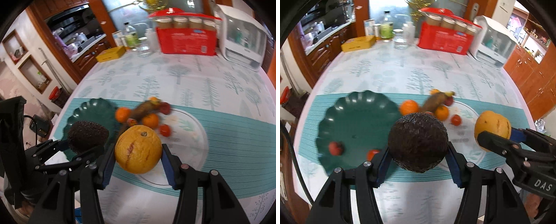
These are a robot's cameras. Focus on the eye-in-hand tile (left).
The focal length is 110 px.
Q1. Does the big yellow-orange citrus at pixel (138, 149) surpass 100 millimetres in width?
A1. No

